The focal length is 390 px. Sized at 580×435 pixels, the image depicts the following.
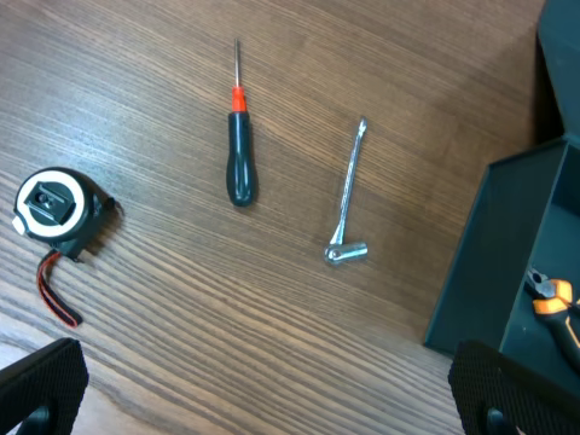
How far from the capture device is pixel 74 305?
28.3cm

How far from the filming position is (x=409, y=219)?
1.152 ft

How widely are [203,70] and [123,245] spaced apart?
0.522 ft

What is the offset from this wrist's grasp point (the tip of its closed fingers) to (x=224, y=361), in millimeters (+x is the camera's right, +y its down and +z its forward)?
(-46, 78, 207)

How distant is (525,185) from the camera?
30.7 centimetres

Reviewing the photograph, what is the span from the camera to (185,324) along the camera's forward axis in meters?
0.299

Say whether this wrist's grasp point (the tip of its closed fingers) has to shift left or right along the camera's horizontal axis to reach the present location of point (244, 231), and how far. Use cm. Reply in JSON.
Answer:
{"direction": "left", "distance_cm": 3.2}

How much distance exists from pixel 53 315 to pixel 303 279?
0.630 feet

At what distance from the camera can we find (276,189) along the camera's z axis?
32.8 cm

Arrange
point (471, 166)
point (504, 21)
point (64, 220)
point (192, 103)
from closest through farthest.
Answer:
point (64, 220)
point (192, 103)
point (471, 166)
point (504, 21)

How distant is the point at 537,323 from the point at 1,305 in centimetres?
44.5

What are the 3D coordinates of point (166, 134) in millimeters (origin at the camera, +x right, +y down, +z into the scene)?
(-101, -67, 314)

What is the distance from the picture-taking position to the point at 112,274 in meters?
0.292

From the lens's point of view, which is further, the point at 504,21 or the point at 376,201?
the point at 504,21

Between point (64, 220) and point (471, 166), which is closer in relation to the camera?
point (64, 220)

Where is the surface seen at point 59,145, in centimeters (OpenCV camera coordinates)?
(-17.9, -5.6, 29.5)

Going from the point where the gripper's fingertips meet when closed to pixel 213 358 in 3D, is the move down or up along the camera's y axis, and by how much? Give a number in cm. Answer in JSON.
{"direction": "down", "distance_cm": 7.5}

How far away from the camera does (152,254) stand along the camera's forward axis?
0.300 m

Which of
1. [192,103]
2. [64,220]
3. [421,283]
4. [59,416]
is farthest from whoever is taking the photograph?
[421,283]

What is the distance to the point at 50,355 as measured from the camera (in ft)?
0.259

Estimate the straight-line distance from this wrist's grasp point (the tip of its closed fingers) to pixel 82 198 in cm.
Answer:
21.5

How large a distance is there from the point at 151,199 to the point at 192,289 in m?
0.078

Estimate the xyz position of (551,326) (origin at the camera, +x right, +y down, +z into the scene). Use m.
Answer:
(0.231, 0.097, 0.355)

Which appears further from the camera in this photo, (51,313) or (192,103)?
(192,103)

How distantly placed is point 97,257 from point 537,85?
43.9 centimetres

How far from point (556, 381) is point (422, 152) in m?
0.239

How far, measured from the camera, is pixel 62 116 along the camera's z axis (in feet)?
0.976
